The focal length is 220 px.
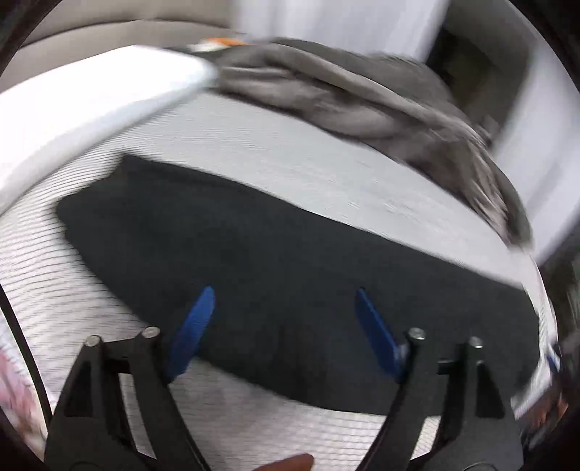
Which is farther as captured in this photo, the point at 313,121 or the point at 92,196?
the point at 313,121

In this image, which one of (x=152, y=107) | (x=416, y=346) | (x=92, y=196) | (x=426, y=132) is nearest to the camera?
(x=416, y=346)

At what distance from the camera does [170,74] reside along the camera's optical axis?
42.4 centimetres

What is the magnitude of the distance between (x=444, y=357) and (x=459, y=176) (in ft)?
2.763

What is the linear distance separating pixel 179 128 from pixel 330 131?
1.392 ft

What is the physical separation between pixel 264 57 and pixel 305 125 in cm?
24.1

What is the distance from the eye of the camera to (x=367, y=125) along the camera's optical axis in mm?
582

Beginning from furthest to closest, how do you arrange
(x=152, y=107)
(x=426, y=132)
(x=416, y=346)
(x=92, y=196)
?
(x=426, y=132)
(x=152, y=107)
(x=92, y=196)
(x=416, y=346)

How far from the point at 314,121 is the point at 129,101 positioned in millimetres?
491

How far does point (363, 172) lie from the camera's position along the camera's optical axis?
46.6 cm

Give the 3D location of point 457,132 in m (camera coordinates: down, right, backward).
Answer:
(-0.306, 0.537, -0.492)

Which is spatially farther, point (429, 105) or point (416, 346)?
point (429, 105)

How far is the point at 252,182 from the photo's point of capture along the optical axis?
306mm

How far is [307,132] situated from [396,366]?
55.1 centimetres

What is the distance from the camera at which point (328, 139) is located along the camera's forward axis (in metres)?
0.545

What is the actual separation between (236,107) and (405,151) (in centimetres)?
54.6

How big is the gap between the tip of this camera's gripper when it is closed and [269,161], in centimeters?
27.6

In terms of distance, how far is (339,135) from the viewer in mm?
603

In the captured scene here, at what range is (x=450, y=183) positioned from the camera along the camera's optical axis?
670 mm

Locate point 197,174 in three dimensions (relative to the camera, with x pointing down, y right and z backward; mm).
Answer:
(-76, -116, -278)

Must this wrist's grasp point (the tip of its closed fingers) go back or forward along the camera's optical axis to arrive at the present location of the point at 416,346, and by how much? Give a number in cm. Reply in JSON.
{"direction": "back", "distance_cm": 6.5}

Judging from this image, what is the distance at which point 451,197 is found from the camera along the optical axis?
645mm

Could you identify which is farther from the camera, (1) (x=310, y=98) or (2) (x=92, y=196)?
(1) (x=310, y=98)

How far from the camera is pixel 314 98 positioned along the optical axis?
0.552 metres

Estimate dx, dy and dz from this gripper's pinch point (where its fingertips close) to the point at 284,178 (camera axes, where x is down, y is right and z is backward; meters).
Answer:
(-0.116, 0.001, -0.209)

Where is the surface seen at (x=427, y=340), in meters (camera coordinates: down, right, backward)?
(0.043, 0.056, -0.067)

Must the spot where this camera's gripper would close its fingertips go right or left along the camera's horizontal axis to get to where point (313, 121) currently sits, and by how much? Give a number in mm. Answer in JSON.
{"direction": "right", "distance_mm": 87}
